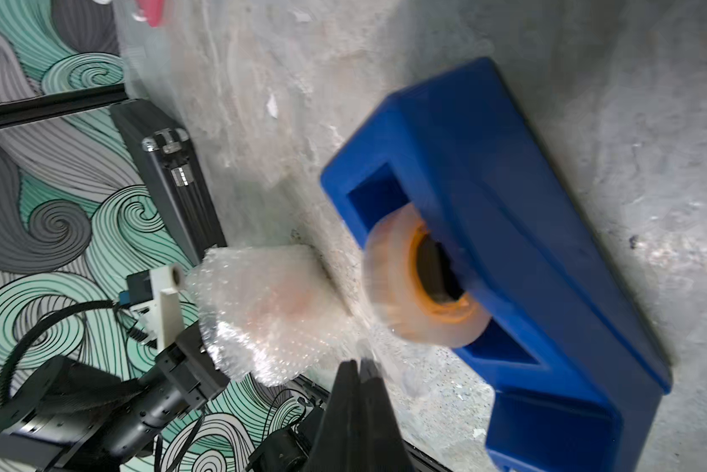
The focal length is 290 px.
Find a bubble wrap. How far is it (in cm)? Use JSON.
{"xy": [275, 320], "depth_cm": 24.4}
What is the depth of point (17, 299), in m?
0.563
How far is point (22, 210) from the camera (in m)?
0.581
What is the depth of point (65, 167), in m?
0.627
